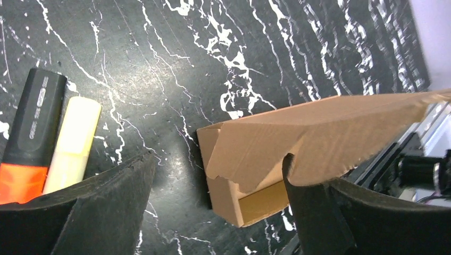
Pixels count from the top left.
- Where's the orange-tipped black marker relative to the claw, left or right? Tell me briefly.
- With respect to the fingers, the orange-tipped black marker is located on the left.
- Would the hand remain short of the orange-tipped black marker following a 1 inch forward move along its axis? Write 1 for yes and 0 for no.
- 0
